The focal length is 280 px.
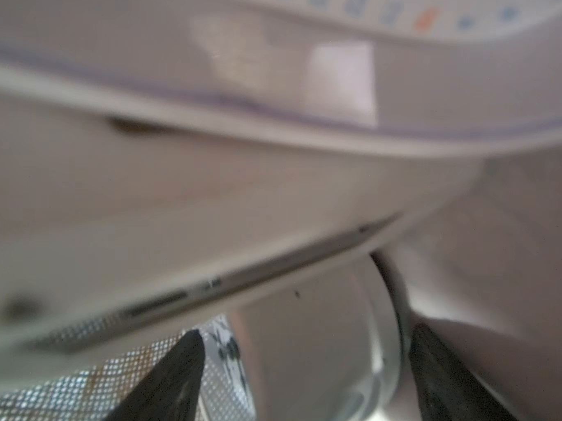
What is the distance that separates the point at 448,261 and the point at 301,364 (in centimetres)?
5.2

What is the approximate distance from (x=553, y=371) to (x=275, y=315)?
0.068 metres

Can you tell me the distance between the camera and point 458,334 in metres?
0.082

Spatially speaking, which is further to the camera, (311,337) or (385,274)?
(385,274)

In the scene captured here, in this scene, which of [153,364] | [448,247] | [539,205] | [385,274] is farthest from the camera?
[153,364]

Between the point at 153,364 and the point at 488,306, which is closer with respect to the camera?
the point at 488,306

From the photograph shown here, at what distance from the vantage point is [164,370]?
79 millimetres

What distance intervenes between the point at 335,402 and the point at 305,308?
0.097 feet

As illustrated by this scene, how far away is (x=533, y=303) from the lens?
63 mm

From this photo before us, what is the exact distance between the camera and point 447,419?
0.080 m

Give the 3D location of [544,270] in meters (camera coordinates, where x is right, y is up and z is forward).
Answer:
(0.060, -0.013, 0.059)

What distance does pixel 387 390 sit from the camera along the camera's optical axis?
0.337 ft

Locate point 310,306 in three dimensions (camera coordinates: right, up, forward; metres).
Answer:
(0.010, -0.028, 0.087)

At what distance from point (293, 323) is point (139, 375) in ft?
0.867

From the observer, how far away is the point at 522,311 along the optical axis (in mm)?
65

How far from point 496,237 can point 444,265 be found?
0.018m

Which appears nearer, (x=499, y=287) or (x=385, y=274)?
(x=499, y=287)

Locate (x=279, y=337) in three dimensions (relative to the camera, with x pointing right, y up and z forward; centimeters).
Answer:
(0.0, -3.4, 8.1)

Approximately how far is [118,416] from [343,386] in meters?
0.061

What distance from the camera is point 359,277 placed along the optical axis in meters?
0.096

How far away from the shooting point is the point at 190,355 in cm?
9.2

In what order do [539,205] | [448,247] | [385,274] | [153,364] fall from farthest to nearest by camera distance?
[153,364]
[385,274]
[448,247]
[539,205]

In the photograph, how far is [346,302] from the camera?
0.299ft
